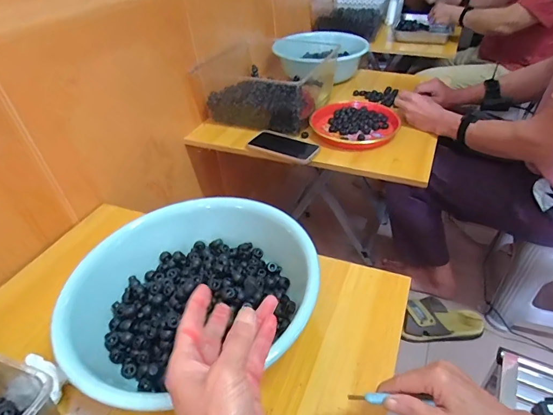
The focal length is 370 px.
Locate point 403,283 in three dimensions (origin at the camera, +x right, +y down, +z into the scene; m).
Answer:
(0.194, 0.116, 0.545)

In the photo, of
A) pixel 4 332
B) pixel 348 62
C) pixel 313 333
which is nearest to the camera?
pixel 313 333

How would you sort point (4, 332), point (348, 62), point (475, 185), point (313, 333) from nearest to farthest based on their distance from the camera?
point (313, 333)
point (4, 332)
point (475, 185)
point (348, 62)

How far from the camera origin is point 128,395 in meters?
0.358

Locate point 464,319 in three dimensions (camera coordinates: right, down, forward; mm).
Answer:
(522, 310, 970)

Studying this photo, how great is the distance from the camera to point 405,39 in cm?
136.9

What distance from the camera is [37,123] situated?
61.5 cm

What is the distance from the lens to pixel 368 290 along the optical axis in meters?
0.548

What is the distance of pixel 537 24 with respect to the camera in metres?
1.185

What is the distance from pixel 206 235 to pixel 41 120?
0.318 meters

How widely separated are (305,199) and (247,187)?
0.187m

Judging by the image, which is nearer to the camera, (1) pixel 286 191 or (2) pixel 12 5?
(2) pixel 12 5

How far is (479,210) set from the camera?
2.787ft

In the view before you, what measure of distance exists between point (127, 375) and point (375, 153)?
61.0 cm

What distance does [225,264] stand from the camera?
530 millimetres

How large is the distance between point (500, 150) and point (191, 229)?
2.100 ft

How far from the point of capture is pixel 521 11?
1.106 metres

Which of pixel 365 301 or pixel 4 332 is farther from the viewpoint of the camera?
pixel 4 332

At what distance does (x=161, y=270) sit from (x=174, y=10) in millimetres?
581

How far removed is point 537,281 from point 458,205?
263mm

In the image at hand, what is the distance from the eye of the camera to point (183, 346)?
267 millimetres

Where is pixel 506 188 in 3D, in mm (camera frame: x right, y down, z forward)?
(516, -43, 776)

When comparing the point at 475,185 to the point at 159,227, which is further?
the point at 475,185
